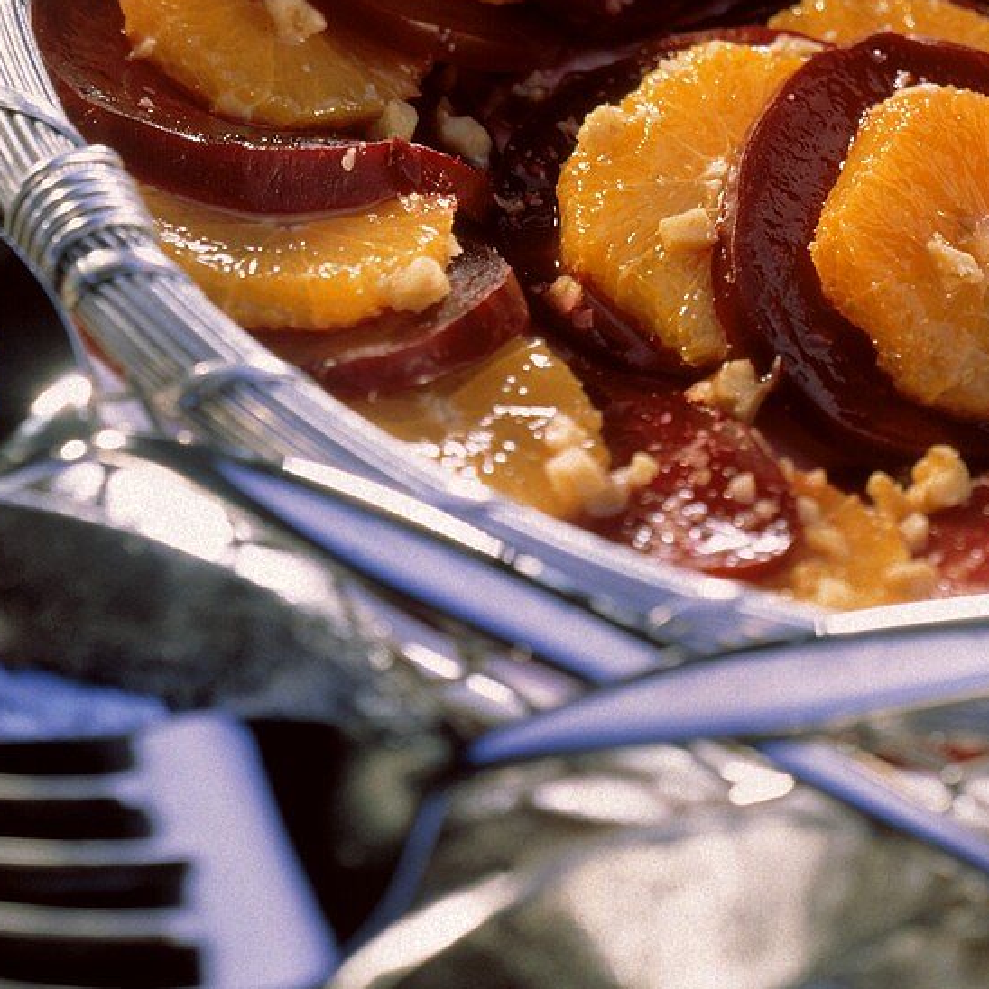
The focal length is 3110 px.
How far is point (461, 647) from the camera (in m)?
0.409
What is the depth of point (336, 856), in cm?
39.8
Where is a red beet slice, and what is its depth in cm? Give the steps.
Pixel: (199, 134)
Endpoints: (35, 31), (484, 213)
Apparent size = sqrt((484 - 35)^2 + (213 - 31)^2) = 484 px
True size ≈ 7.8 cm
Depth = focal length * true size / apparent size = 3110 * 7.8 / 484 = 50.1 cm
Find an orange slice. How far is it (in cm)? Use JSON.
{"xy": [979, 257], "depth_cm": 49.3}
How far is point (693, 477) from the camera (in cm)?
46.3
